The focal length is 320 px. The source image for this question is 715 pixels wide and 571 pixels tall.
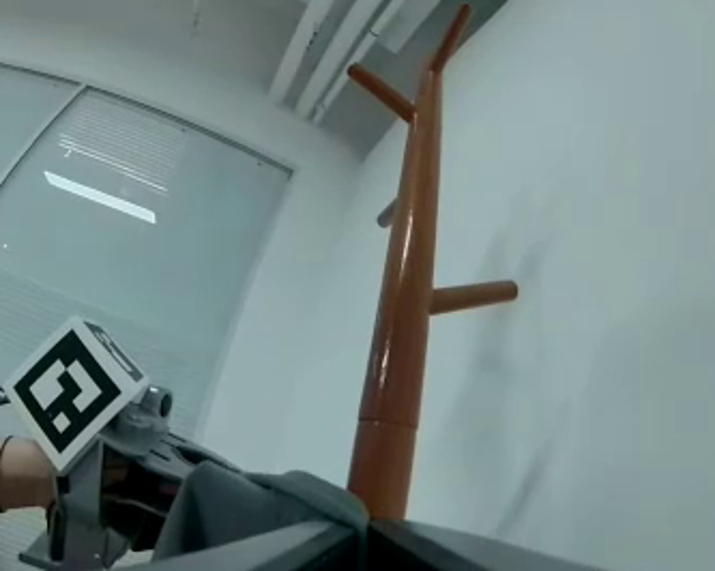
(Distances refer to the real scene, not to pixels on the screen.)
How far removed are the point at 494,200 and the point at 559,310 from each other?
12.04 inches

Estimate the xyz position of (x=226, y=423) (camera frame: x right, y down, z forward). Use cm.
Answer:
(-39.7, 39.8, 87.0)

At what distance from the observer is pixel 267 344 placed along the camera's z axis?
1.018 meters

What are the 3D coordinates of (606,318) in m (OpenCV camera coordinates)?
(0.259, 0.023, 0.289)

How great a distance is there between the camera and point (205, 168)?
1.174 meters

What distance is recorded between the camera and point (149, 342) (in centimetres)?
89.1

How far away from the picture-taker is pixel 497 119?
735 millimetres

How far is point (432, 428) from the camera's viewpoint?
1.451 ft

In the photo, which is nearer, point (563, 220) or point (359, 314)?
point (563, 220)

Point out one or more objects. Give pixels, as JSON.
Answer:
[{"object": "coat rack", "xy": [404, 286]}]

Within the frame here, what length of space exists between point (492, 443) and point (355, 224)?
105.2 centimetres

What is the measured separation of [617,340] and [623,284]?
65 mm

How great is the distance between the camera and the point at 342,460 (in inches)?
23.54

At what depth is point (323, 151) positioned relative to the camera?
1448 millimetres

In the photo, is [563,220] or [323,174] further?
[323,174]

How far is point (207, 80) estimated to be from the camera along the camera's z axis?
131.0 cm

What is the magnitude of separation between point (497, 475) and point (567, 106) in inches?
24.69

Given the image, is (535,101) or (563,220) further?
(535,101)
